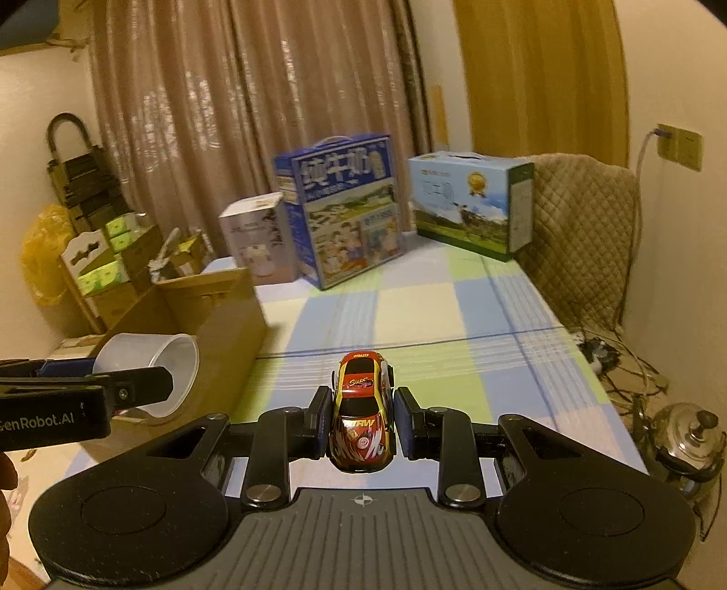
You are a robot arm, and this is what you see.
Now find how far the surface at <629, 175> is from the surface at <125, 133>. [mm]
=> roughly 2419 millimetres
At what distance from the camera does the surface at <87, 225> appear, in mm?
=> roughly 1382 millimetres
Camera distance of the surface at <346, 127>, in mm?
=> roughly 1477 millimetres
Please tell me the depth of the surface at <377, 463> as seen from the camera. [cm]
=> roughly 11.5 centimetres
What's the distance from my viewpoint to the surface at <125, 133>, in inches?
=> roughly 56.9 inches
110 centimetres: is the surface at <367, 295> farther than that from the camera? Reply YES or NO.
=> NO
